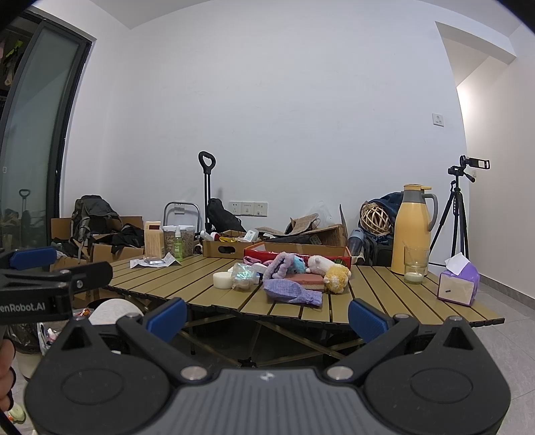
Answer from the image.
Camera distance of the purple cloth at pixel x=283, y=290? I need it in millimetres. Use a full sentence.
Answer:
Along the camera's viewing axis, the purple cloth at pixel x=283, y=290 is 516 millimetres out.
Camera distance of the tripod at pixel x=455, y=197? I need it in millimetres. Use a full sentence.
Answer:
Along the camera's viewing axis, the tripod at pixel x=455, y=197 is 1028 millimetres out.
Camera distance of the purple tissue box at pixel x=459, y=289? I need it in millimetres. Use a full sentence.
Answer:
Along the camera's viewing axis, the purple tissue box at pixel x=459, y=289 is 448 millimetres out.
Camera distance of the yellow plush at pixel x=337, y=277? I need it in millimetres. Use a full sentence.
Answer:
Along the camera's viewing axis, the yellow plush at pixel x=337, y=277 is 567 millimetres out.
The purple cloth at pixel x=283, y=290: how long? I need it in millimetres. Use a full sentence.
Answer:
In the real world, the longest dimension of the purple cloth at pixel x=283, y=290 is about 126 millimetres.
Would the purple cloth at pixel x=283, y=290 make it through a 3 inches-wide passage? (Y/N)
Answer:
Y
